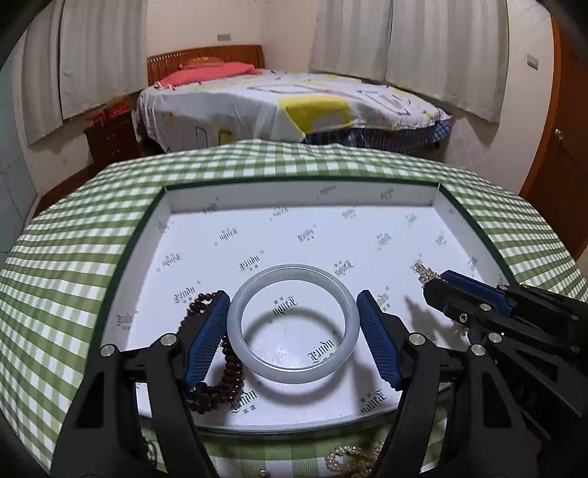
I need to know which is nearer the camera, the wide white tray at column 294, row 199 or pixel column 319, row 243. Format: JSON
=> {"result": "pixel column 319, row 243"}
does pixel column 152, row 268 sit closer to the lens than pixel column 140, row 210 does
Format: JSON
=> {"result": true}
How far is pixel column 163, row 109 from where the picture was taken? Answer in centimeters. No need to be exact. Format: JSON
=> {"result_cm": 96}
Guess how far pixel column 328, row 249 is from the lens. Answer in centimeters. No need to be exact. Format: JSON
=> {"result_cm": 20}
